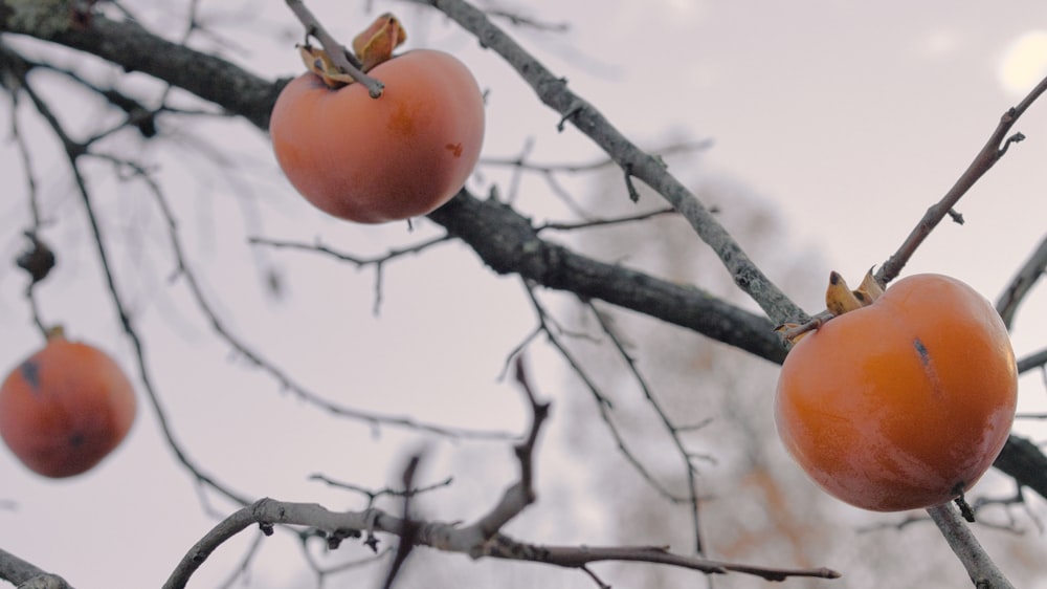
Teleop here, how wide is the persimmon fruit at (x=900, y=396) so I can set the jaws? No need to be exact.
The persimmon fruit at (x=900, y=396): about 0.07 m.
